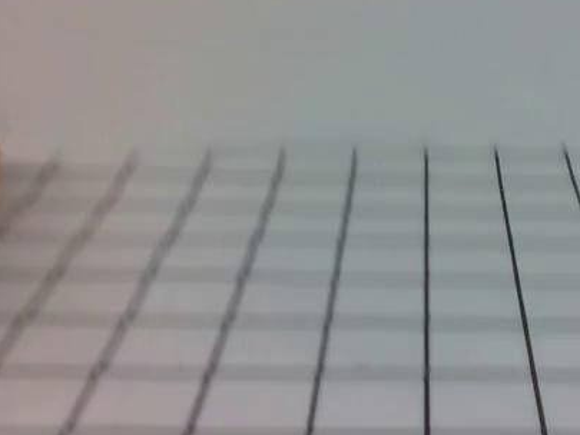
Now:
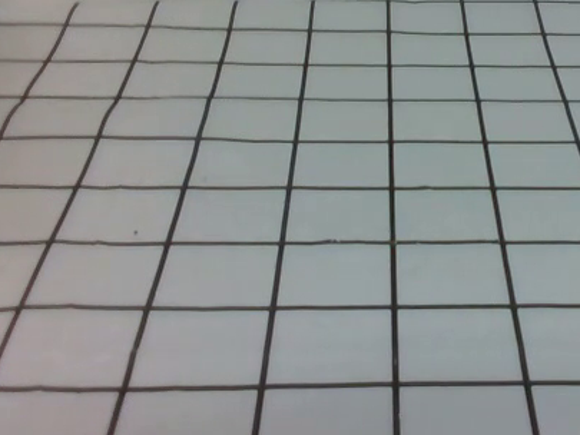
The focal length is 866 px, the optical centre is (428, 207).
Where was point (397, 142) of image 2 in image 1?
[432, 278]
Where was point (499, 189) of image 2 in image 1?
[532, 323]
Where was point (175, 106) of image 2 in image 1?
[220, 249]
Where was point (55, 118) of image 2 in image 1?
[108, 257]
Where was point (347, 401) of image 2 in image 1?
out of view
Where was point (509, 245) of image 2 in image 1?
[543, 377]
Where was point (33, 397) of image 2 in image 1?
out of view
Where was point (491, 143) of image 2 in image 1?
[524, 280]
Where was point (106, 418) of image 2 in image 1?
out of view
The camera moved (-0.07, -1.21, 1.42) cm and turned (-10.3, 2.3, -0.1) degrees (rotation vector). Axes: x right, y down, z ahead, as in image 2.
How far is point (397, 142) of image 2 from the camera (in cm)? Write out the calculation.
Match in image 1: (432, 278)
Lens distortion: small
Corrected for the turn = (432, 278) rotated by (10.3, -2.3, 0.1) degrees = (397, 122)
Disparity in y = 122 − 142 = -20 px
Pixels from centre = 122 − 207 = -85 px
Depth = (focal length × move down − pixels from centre × move ahead) / disparity = (866 × (-1.21) − (-85) × 1.42) / (-20) = (-1047.86 − (-120.7)) / (-20) = -927.16 / (-20) = 46.4 cm
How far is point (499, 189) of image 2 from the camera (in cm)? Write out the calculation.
Match in image 1: (532, 323)
Lens distortion: small
Corrected for the turn = (532, 323) rotated by (10.3, -2.3, 0.1) degrees = (496, 167)
Disparity in y = 167 − 189 = -22 px
Pixels from centre = 167 − 207 = -40 px
Depth = (focal length × move down − pixels from centre × move ahead) / disparity = (866 × (-1.21) − (-40) × 1.42) / (-22) = (-1047.86 − (-56.8)) / (-22) = -991.06 / (-22) = 45.0 cm
